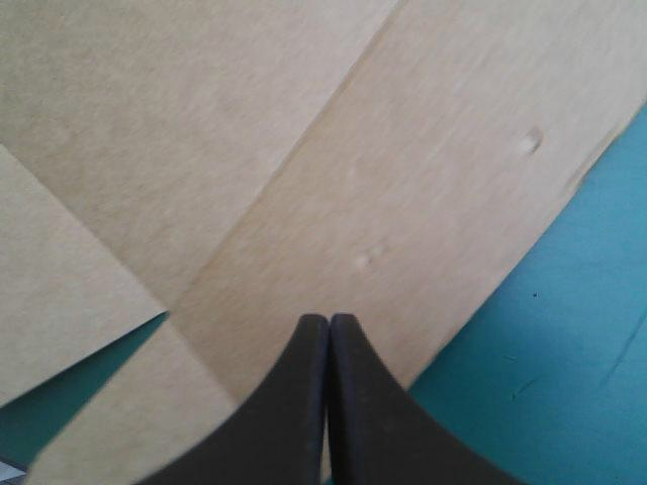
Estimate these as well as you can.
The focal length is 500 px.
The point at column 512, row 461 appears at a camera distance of 181 millimeters.
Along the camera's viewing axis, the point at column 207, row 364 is 220 millimeters out.
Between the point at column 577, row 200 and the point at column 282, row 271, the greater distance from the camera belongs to the point at column 282, row 271.
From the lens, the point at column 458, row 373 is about 188 millimeters away.
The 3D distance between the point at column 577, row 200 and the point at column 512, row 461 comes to 97 millimeters.
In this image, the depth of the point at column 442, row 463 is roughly 64 millimeters.
